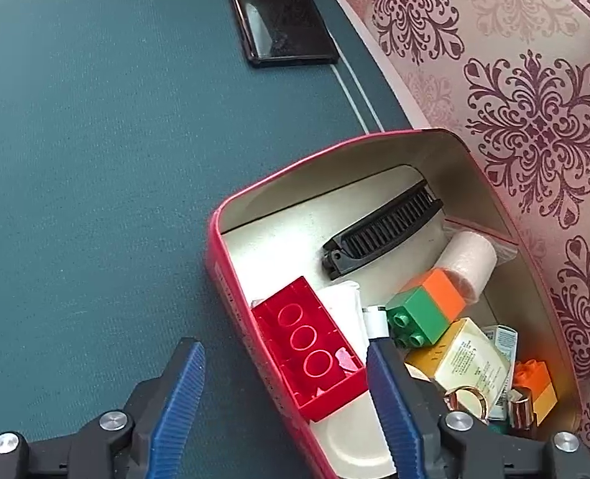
Q: Determine whether the surface at (214, 466) is positioned farther from the camera than the surface at (191, 384). Yes or no?
A: yes
Q: Determine whether the surface at (387, 415) is positioned farther from the camera than the surface at (572, 416). Yes or no?
A: no
Q: Determine whether the surface at (53, 397) is positioned farther from the camera than the surface at (138, 118). Yes or no?
A: no
Q: Camera distance of the surface at (345, 284) (cm)?
A: 18.6 cm
